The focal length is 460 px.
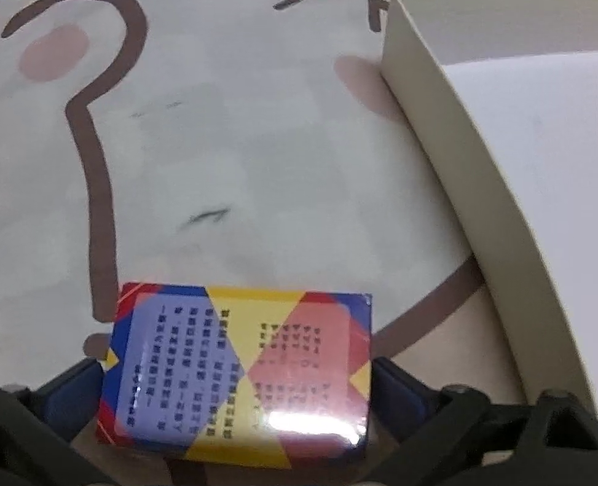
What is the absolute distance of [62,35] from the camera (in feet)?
0.699

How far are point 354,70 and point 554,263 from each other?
12.9cm

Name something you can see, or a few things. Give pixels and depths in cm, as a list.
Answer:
- glossy rectangular card box (238, 372): 12.4 cm

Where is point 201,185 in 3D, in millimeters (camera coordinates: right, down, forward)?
(-40, -24, 185)

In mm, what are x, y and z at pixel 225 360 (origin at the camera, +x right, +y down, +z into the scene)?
(-20, 33, 126)

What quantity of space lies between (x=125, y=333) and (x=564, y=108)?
0.234 m

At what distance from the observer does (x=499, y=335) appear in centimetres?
16.1

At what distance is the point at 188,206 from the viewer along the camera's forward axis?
18.1 centimetres

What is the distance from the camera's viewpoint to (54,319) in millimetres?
161

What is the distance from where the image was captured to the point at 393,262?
174 millimetres

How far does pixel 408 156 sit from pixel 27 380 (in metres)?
0.184

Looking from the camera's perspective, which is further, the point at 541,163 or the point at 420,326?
the point at 541,163

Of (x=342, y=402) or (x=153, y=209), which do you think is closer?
(x=342, y=402)

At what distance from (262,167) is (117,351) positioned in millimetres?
98

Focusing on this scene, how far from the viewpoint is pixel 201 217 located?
0.589 feet

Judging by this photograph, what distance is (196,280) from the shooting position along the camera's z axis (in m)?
0.169

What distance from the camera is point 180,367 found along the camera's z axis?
0.124 m

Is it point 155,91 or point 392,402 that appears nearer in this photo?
point 392,402
